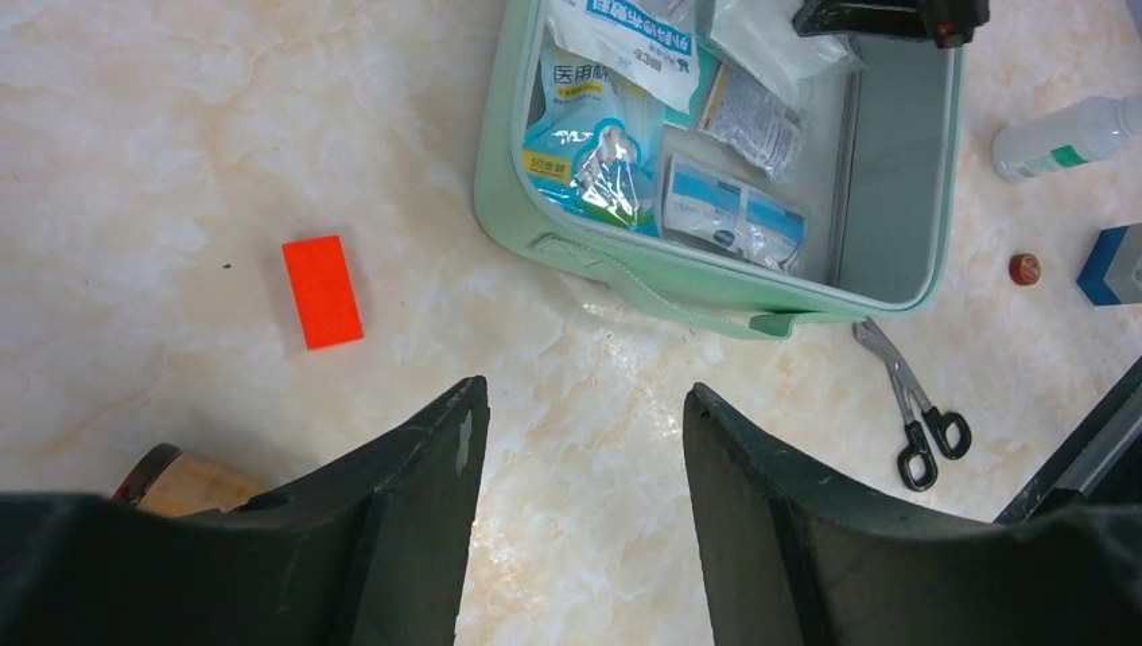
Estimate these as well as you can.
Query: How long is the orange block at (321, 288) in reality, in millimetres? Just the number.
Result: 51
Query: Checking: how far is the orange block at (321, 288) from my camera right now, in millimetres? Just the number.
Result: 268
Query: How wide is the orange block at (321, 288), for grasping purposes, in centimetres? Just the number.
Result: 2.6
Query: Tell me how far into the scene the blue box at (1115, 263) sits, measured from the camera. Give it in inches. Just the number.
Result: 18.8
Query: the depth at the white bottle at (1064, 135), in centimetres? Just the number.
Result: 41.9
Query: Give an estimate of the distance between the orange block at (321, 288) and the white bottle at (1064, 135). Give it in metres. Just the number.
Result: 0.511
